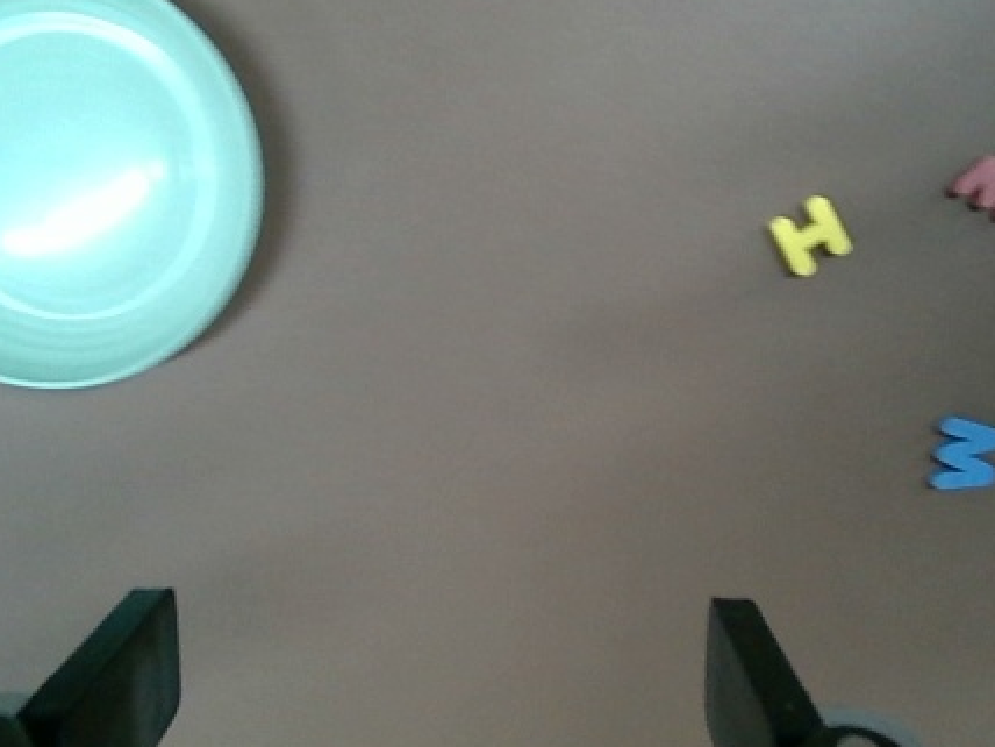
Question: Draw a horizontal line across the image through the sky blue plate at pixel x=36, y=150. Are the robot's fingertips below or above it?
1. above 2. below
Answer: 2

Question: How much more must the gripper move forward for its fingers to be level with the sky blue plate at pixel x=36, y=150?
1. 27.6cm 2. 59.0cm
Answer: 1

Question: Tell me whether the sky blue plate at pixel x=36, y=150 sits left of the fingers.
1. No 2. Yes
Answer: 2

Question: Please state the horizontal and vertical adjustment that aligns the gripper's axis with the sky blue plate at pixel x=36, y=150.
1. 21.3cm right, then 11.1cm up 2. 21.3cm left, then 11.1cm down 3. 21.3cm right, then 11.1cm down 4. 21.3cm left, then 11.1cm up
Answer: 4

